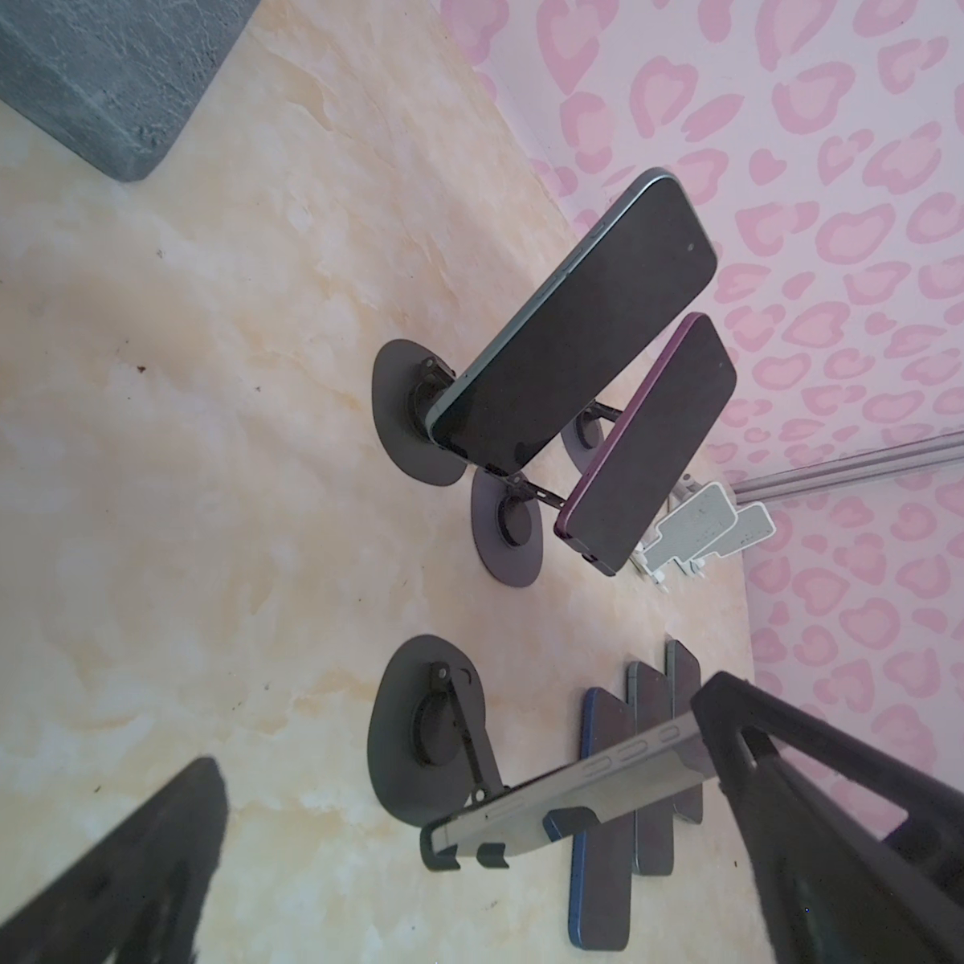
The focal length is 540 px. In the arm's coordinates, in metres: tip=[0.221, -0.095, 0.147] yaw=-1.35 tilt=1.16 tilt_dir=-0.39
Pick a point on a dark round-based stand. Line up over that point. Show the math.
Dark round-based stand: pixel (410, 376)
Where the gripper would land: (128, 763)
Offset right in the picture: about 0.109 m
Offset up in the picture: about 0.187 m
Picture right, in the arm's axes = (cos(yaw), sin(yaw)) = (cos(-1.35), sin(-1.35)) = (0.219, -0.976)
Picture up, in the arm's axes = (-sin(yaw), cos(yaw)) = (0.976, 0.219)
Move = offset right * picture right + offset up * picture up = 0.109 * (0.219, -0.976) + 0.187 * (0.976, 0.219) = (0.206, -0.065) m
New position = tip + move = (0.221, -0.095) + (0.206, -0.065) = (0.427, -0.160) m
Distance to move = sqrt(0.206^2 + (-0.065)^2) = 0.216 m
Lined up already (within 0.02 m)? 0.216 >= 0.02, so no
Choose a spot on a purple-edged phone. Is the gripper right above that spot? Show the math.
Purple-edged phone: pixel (656, 436)
Where the gripper would land: (128, 763)
Offset right in the picture: about 0.208 m
Offset up in the picture: about 0.156 m
Picture right, in the arm's axes = (cos(yaw), sin(yaw)) = (cos(-1.35), sin(-1.35)) = (0.219, -0.976)
Picture up, in the arm's axes = (-sin(yaw), cos(yaw)) = (0.976, 0.219)
Move = offset right * picture right + offset up * picture up = 0.208 * (0.219, -0.976) + 0.156 * (0.976, 0.219) = (0.198, -0.169) m
New position = tip + move = (0.221, -0.095) + (0.198, -0.169) = (0.419, -0.264) m
Distance to move = sqrt(0.198^2 + (-0.169)^2) = 0.260 m
Lined up (within 0.02 m)? 0.260 >= 0.02, so no
